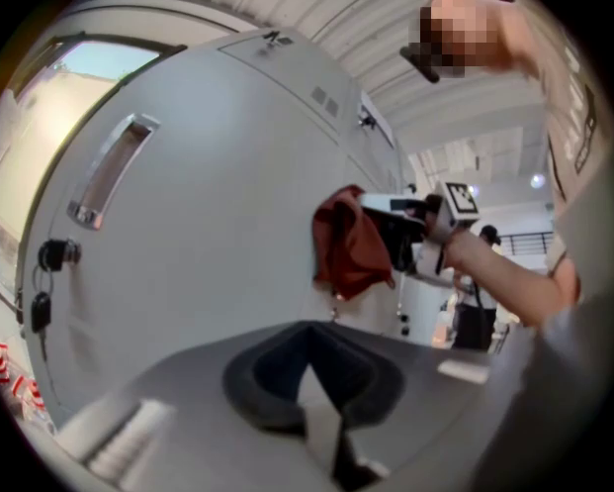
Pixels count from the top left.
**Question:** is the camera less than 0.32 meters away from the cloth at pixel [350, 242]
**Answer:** yep

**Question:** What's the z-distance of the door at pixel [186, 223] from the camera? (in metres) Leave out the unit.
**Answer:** 0.102

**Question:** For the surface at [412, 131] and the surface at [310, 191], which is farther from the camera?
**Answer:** surface at [412, 131]

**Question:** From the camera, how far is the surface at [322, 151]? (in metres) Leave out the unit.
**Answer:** 0.209

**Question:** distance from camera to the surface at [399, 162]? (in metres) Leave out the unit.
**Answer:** 0.492

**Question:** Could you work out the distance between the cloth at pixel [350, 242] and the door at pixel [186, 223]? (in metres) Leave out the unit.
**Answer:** 0.156

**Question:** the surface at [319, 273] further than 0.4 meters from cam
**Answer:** nope

